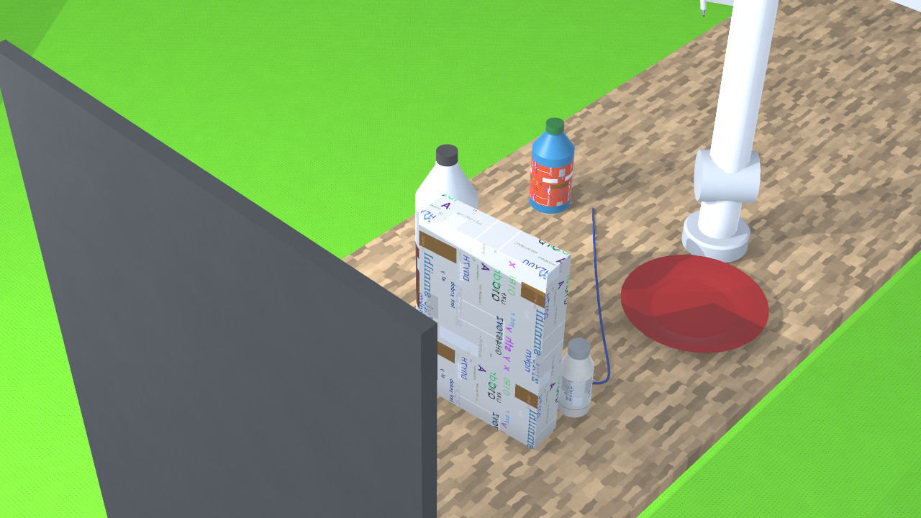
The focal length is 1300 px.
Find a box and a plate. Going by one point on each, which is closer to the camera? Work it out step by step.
Box: at (494, 316), depth ≈ 167.1 cm
Plate: at (694, 303), depth ≈ 199.4 cm
Depths: 167.1 < 199.4
Closer to the camera: box
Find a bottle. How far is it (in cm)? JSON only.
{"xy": [575, 379], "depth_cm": 176.6}
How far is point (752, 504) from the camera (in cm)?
285.2
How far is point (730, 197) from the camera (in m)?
2.005
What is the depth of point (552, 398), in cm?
174.4
